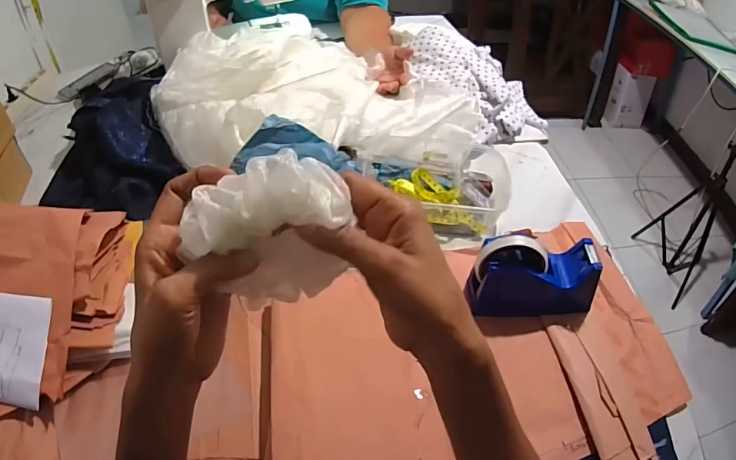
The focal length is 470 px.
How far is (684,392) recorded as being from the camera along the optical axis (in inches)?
18.73

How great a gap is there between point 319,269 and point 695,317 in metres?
1.805

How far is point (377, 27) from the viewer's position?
3.226ft

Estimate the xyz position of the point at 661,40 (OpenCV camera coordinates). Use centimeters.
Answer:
(139.6, -86.6, 174.3)

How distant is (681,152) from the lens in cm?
176.0

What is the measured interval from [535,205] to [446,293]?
1.627ft

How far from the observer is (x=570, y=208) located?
2.313 ft

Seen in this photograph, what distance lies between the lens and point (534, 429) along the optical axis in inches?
18.11

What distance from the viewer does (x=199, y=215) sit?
0.799 feet

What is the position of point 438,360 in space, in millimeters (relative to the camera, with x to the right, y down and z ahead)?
(45, 79, 283)

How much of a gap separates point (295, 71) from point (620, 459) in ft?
2.289

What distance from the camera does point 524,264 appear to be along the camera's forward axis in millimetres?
531

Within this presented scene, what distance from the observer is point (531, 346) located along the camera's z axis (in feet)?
1.752

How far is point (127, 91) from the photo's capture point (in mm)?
791

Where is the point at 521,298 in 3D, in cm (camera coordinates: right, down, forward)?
(18.6, 7.9, 54.4)

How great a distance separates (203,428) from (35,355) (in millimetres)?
209
